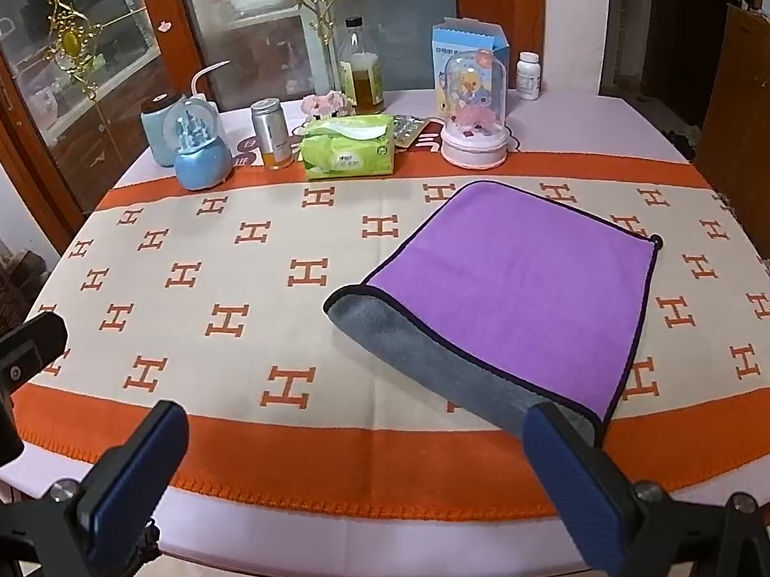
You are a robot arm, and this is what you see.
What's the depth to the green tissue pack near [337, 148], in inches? approximately 22.0 inches
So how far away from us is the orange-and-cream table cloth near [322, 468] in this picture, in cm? approximately 31.7 centimetres
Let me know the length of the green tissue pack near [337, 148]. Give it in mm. approximately 136 millimetres
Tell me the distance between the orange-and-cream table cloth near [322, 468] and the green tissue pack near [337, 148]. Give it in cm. approximately 42.8 centimetres
